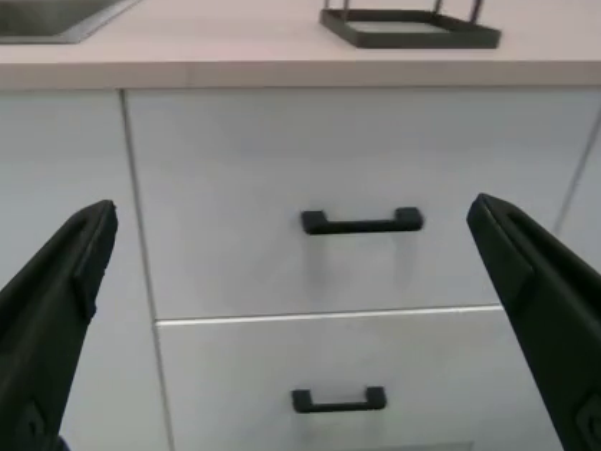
Between pixel (x=399, y=338) and pixel (x=73, y=79), the nearer to the camera turns out to be pixel (x=73, y=79).
Between pixel (x=377, y=420) and pixel (x=484, y=299), the nearer to the camera turns out to be pixel (x=484, y=299).
Between pixel (x=591, y=310) and pixel (x=449, y=227), the nearer to the camera turns out to be pixel (x=591, y=310).
Between pixel (x=484, y=299) and pixel (x=591, y=310), the distance is 41.0 cm.
The distance from pixel (x=449, y=227) to pixel (x=399, y=338) is 12.9 cm.
Seen from the camera, pixel (x=405, y=40) lies at a depth of 36.7 cm.
